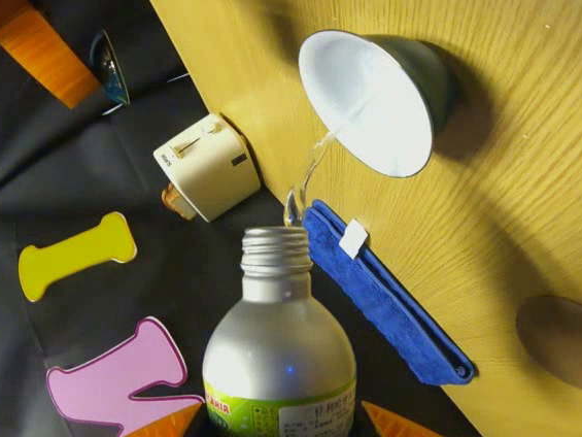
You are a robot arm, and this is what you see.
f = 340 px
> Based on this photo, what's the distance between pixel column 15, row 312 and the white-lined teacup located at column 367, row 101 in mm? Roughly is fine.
It comes to 885 mm.
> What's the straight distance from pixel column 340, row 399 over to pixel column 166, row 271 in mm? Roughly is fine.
About 602 mm, straight-line.
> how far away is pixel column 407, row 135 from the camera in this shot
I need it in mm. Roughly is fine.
It's 132 mm away.
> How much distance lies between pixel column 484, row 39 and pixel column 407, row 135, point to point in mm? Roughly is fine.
66 mm
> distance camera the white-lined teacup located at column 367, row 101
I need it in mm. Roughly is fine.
Roughly 144 mm.
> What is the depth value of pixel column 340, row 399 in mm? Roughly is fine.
I'd say 100 mm.
